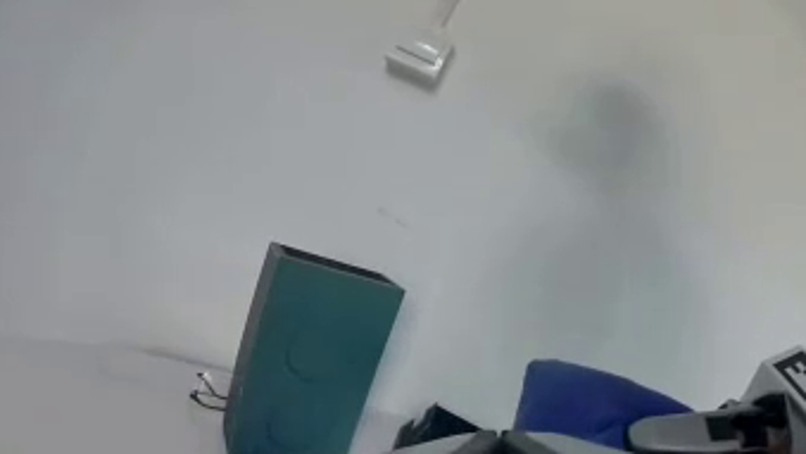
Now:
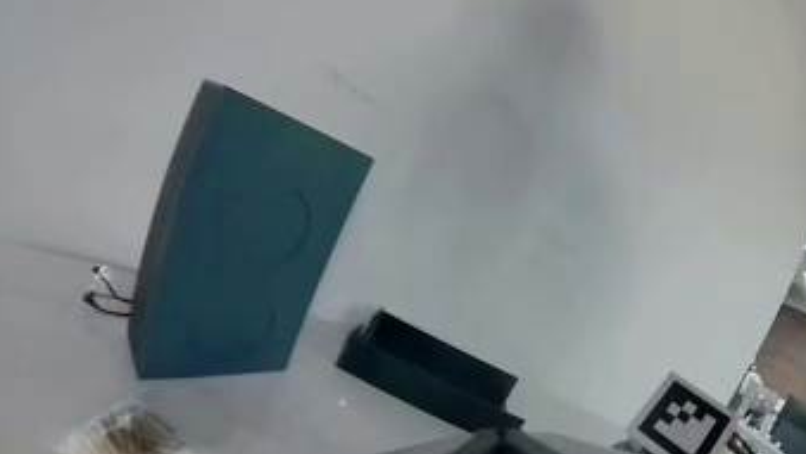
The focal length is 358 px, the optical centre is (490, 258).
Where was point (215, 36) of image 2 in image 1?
[283, 189]
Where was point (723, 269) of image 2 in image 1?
[798, 330]
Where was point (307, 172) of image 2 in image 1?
[352, 306]
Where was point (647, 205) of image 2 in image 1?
[695, 281]
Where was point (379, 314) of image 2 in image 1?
[433, 408]
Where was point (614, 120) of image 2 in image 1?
[644, 206]
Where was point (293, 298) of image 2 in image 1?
[349, 400]
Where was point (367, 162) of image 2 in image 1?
[400, 292]
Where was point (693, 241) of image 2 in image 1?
[755, 307]
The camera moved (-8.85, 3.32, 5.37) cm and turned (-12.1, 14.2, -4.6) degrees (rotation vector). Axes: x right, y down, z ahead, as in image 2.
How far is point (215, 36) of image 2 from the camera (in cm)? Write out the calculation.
Match in image 1: (283, 189)
Lens distortion: too large to triangulate
Estimated depth ≈ 32.2 cm
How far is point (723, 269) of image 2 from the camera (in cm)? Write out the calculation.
Match in image 1: (798, 330)
Lens distortion: too large to triangulate
Estimated depth ≈ 100.4 cm
